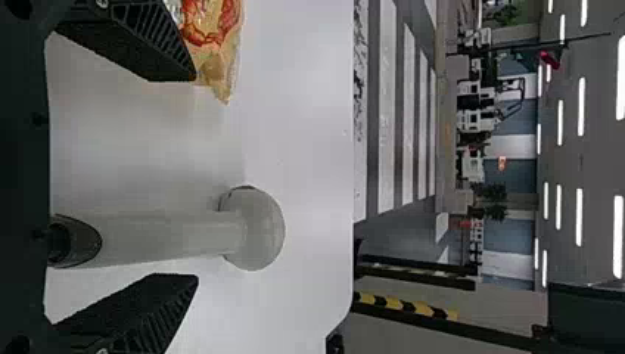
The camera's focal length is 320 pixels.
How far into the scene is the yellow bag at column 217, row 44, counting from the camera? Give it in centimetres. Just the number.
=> 21.8
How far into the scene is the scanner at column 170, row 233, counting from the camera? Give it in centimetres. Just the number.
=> 19.1
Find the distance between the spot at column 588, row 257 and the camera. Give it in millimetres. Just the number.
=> 6116
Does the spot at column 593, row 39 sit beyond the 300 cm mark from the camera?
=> yes
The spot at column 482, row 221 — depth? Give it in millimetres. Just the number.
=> 13040
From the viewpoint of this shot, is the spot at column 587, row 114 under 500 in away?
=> yes
